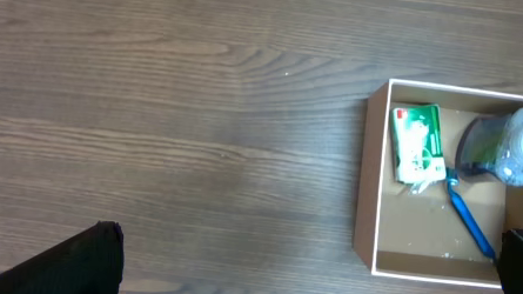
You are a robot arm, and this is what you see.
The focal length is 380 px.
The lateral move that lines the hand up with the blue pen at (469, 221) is 18cm right.
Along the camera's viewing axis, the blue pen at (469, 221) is 45cm out.
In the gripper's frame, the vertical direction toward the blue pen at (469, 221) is down.
